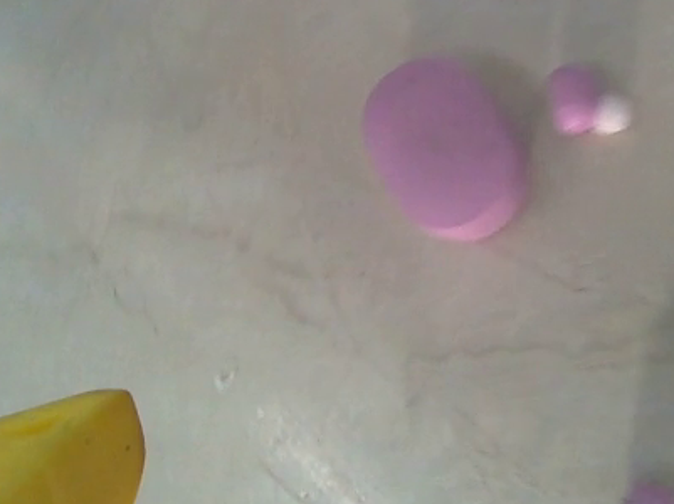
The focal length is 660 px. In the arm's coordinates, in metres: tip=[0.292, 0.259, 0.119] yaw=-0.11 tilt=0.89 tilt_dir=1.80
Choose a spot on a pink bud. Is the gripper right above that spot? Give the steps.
Pink bud: pixel (575, 98)
Going straight down, the gripper lands at: (561, 424)
Offset right in the picture: about 0.015 m
Offset up in the picture: about 0.091 m
Picture right, in the arm's axes = (cos(yaw), sin(yaw)) = (cos(-0.11), sin(-0.11)) = (0.994, -0.110)
Picture up, in the arm's axes = (-sin(yaw), cos(yaw)) = (0.110, 0.994)
Move = offset right * picture right + offset up * picture up = 0.015 * (0.994, -0.110) + 0.091 * (0.110, 0.994) = (0.025, 0.089) m
Goal = tip + move = (0.292, 0.259) + (0.025, 0.089) = (0.317, 0.348) m
Length of the move = sqrt(0.025^2 + 0.089^2) = 0.092 m
Lined up (within 0.02 m)? 0.092 >= 0.02, so no
